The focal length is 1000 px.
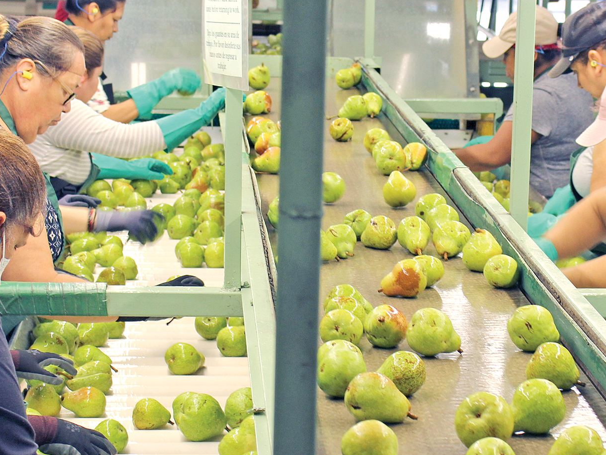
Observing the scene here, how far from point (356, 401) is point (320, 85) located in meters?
1.08

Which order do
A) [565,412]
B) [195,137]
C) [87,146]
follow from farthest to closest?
[195,137]
[87,146]
[565,412]

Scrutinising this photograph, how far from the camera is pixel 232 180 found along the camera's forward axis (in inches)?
119

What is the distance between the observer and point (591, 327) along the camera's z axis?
87.2 inches

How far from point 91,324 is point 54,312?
54 cm

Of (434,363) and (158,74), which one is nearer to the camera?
(434,363)

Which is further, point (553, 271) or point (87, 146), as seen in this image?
point (87, 146)

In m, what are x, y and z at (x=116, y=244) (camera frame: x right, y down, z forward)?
(-0.75, 0.07, 4.13)

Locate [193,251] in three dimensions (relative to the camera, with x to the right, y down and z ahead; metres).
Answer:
(-0.44, 0.10, 4.10)

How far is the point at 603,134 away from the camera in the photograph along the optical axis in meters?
3.34

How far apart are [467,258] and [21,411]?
1.40m

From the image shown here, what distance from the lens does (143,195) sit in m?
5.30

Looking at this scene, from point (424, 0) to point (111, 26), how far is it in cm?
250

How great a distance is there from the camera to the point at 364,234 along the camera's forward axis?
126 inches

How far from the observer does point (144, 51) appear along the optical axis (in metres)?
7.30

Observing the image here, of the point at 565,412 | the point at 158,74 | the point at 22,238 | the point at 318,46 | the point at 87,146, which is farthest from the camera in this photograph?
the point at 158,74

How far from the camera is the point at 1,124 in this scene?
2.56m

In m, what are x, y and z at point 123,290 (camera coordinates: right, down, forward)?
(-0.52, 0.18, 2.91)

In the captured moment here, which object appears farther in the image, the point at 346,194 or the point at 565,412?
the point at 346,194

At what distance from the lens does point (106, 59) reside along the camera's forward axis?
7265mm

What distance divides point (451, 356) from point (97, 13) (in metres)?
3.86

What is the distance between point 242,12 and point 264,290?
0.66m

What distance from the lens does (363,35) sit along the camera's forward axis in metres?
7.22
